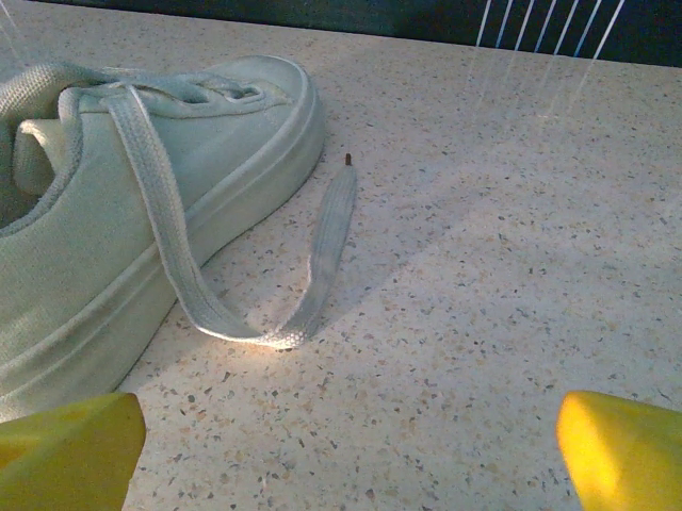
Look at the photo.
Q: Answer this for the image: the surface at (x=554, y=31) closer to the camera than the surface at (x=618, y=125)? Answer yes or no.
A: no
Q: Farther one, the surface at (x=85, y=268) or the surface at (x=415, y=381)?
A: the surface at (x=415, y=381)
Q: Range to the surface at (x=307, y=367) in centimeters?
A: approximately 17.6cm
